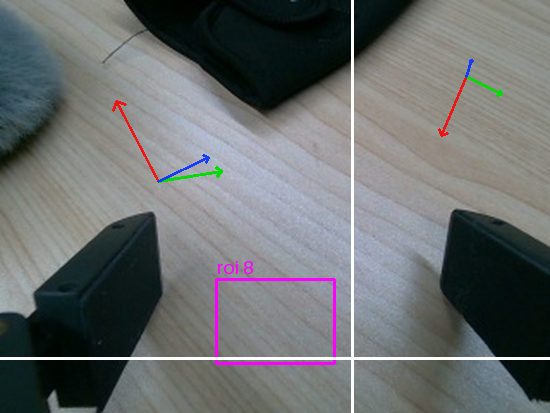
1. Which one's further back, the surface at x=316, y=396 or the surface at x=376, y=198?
The surface at x=376, y=198 is the more distant one.
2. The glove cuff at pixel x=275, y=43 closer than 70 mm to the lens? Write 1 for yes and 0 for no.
0
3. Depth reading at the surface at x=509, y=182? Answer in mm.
That's 120 mm.
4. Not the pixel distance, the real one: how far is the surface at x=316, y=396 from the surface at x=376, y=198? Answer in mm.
~59 mm
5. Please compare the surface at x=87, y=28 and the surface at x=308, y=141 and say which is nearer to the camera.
The surface at x=308, y=141 is in front.
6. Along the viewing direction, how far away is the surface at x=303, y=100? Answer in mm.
Roughly 137 mm.
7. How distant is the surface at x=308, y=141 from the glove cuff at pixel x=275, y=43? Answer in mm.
About 38 mm apart.
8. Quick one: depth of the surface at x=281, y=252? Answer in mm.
Around 108 mm.
